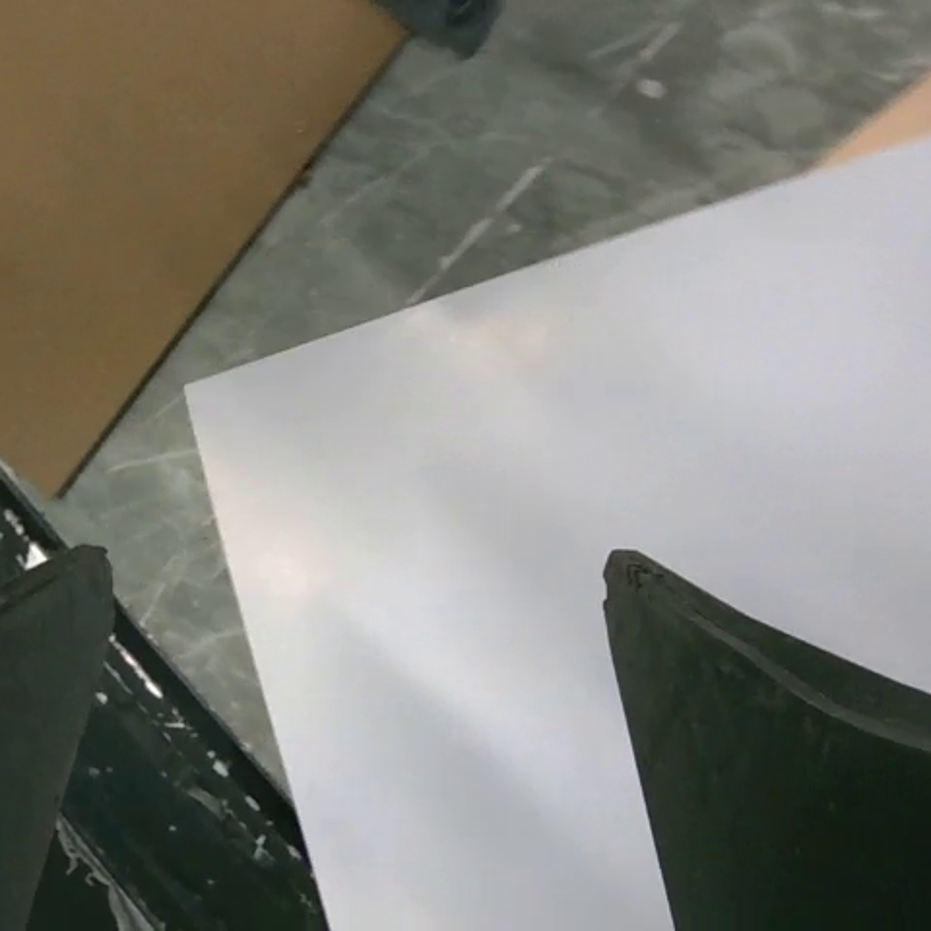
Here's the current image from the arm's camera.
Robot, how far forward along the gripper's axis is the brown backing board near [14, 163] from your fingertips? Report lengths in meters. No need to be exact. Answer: About 0.21 m.
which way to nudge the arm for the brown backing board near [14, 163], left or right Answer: Left.
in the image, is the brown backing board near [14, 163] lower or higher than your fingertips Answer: Higher.
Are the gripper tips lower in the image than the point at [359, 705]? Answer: No.
